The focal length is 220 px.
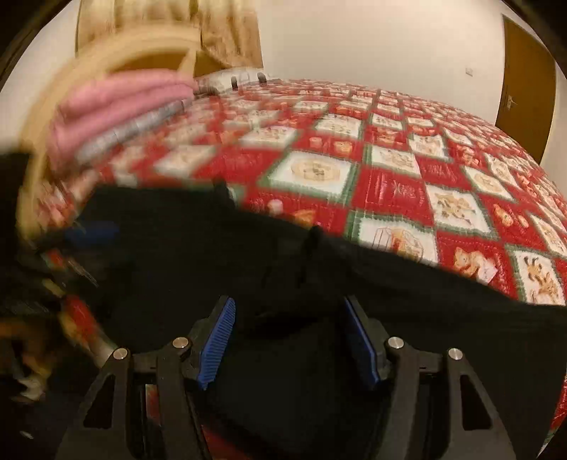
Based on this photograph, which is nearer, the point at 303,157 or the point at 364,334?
the point at 364,334

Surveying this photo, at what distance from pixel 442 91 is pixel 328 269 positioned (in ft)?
8.07

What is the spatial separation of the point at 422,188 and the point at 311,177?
13.5 centimetres

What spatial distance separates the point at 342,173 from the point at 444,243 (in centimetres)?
13.3

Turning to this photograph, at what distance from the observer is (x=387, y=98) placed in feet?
2.21

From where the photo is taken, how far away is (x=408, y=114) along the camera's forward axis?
51.6 centimetres

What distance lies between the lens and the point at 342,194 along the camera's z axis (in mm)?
203

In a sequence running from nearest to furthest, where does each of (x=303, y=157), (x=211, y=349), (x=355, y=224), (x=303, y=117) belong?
(x=211, y=349) < (x=355, y=224) < (x=303, y=157) < (x=303, y=117)

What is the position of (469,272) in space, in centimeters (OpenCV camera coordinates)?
(14.9, 2.3, 12.9)

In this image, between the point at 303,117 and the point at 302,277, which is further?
the point at 303,117

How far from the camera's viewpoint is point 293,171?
0.23m

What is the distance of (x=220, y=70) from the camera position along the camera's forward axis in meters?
1.10

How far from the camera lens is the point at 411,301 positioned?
0.11 metres

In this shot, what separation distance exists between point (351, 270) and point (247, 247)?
0.230 ft

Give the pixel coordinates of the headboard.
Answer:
(117, 53)

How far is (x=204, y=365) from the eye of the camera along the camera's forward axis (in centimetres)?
6.8

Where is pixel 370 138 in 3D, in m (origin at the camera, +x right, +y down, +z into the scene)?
(0.149, -0.185, 0.329)

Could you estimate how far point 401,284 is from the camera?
123 millimetres
